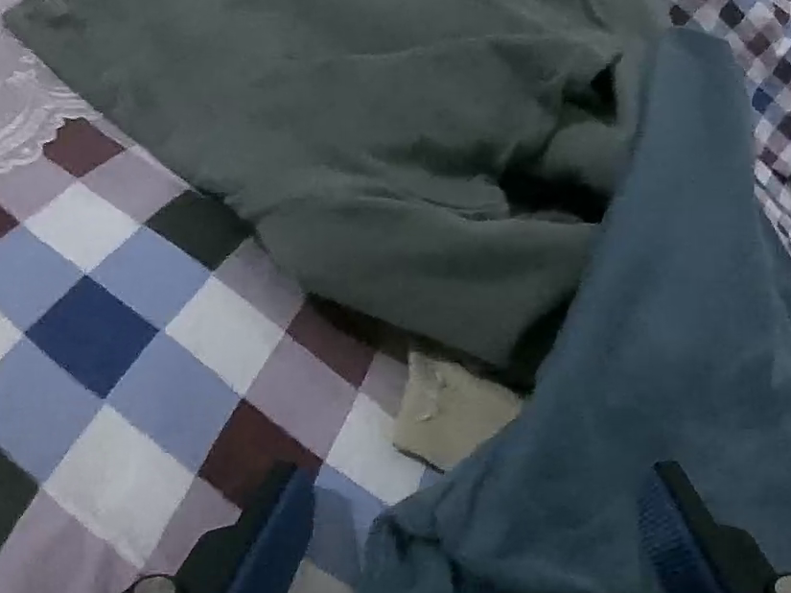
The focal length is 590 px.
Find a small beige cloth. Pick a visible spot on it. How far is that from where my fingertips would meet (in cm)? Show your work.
Where the fingertips would meet: pixel (471, 473), depth ≈ 13.1 cm
Small beige cloth: pixel (448, 415), depth ≈ 15.4 cm
Forward = object depth − fingertip depth = 15.4 − 13.1 = 2.3 cm
Right of the fingertips ≈ -0.6 cm
Down from the fingertips ≈ -1.0 cm
Straight-line distance = √(forward² + right² + down²) = √(2.3² + (-0.6)² + (-1.0)²) = 2.6 cm
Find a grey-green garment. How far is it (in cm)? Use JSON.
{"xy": [411, 89], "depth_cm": 14.5}
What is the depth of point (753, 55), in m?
0.54
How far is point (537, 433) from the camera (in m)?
0.14
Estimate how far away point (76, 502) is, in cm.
8.7
